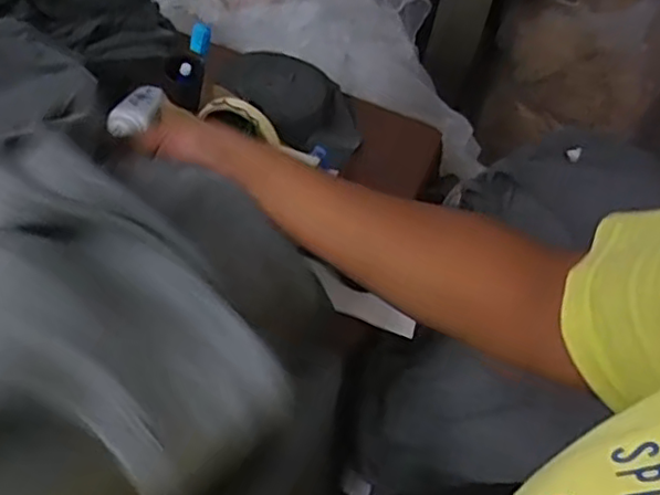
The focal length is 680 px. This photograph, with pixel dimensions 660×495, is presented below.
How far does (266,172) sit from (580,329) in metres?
0.23

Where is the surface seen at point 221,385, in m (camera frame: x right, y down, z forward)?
(-0.048, 0.061, 0.301)

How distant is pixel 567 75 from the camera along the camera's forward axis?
1320mm

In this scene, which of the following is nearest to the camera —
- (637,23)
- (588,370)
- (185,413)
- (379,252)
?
(185,413)

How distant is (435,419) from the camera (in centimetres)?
63.4

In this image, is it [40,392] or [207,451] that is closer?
[40,392]

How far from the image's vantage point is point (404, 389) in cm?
64.6

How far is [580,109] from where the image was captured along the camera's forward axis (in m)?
1.38

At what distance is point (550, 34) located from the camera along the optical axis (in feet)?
4.17

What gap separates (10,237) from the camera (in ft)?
1.04

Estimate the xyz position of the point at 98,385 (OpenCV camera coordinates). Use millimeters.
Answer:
(-88, 52, 257)

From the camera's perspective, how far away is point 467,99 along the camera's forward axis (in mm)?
1624

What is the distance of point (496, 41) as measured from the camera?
57.34 inches

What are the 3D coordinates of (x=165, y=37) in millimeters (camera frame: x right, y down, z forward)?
(-198, -253, 802)

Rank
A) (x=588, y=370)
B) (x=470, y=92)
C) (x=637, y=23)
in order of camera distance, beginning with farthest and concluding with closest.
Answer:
(x=470, y=92) > (x=637, y=23) > (x=588, y=370)

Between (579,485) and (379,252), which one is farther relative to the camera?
(379,252)

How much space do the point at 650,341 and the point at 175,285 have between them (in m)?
0.22

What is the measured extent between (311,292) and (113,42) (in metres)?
0.44

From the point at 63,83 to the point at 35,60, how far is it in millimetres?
33

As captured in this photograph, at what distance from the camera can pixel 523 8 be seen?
138.4 centimetres

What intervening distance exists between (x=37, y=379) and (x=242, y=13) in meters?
0.81

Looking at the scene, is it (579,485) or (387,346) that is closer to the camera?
(579,485)

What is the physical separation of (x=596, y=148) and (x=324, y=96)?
1.176ft
